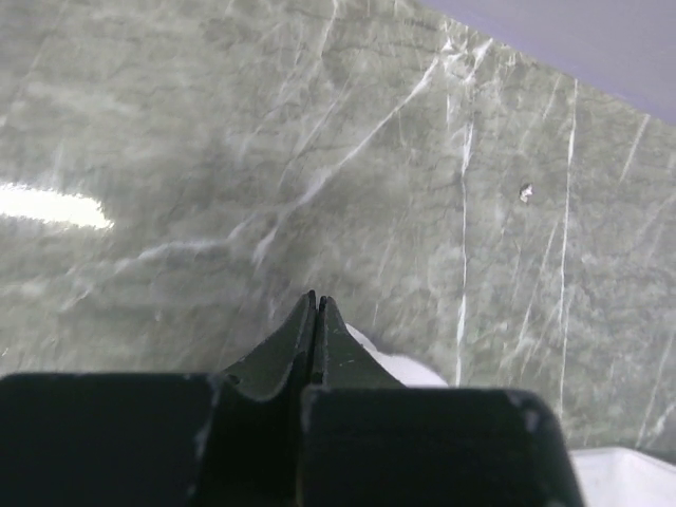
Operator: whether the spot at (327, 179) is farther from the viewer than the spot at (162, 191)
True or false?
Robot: True.
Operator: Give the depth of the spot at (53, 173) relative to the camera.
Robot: 173 mm.
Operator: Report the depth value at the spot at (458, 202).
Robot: 264 mm.
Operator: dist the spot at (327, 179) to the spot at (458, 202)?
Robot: 92 mm.
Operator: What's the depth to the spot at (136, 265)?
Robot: 190 mm.
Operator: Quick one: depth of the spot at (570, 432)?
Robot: 338 mm.
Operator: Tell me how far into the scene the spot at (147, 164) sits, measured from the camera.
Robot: 187 mm.
